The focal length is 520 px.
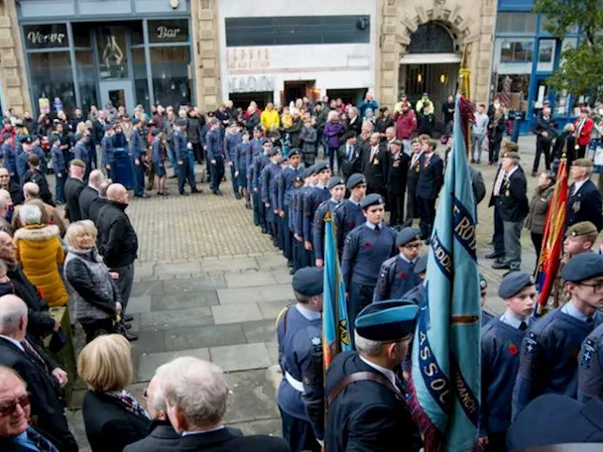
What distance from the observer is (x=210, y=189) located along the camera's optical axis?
49.9ft

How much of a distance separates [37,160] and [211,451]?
9254mm

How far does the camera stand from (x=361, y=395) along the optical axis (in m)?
2.54

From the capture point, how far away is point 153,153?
1414 centimetres

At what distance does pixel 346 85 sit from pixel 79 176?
1510cm

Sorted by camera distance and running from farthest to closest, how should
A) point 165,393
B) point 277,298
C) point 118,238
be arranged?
point 277,298 > point 118,238 > point 165,393

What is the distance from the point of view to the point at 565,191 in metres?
5.43

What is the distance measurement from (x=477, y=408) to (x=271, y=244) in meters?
7.62

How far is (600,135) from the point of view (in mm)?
15248

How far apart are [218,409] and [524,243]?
9.67m

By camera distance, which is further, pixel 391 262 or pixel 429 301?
pixel 391 262

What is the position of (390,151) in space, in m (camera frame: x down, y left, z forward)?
(-1.51, -1.74, 10.63)

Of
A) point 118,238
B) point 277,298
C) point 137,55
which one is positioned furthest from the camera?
point 137,55

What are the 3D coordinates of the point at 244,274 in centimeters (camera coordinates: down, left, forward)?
(82, 101, 872)

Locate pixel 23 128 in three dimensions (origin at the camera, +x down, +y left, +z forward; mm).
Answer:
(-2936, 8438, 14837)

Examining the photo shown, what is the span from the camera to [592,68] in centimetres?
955

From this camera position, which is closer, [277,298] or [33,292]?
[33,292]

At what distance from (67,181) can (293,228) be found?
409cm

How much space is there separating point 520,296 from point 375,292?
6.31 ft

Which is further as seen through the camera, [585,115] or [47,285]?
[585,115]

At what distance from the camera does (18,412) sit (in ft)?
7.71

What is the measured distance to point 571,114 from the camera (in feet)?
74.6

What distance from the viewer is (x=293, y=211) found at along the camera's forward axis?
8127 mm
